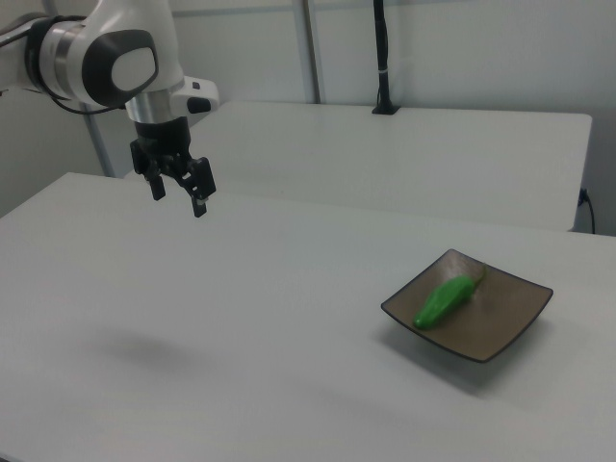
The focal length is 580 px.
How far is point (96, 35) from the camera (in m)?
0.681
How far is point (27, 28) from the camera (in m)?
0.715
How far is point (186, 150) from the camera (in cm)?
86.8
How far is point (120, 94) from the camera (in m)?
0.710
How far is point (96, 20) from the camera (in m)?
0.696
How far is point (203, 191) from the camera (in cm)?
87.4
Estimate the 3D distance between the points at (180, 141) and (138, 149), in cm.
10.1
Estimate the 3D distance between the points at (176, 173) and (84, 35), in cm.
25.1
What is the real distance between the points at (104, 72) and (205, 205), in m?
0.285
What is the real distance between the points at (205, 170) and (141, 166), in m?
0.133
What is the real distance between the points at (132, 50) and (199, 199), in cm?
26.5
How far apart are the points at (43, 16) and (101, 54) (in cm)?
13.2
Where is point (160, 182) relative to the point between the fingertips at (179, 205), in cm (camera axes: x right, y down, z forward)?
-3.3, -3.8, 0.8
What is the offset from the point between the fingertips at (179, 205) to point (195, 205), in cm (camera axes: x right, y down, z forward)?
3.5, 0.2, -4.3
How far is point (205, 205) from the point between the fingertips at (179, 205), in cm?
6.0
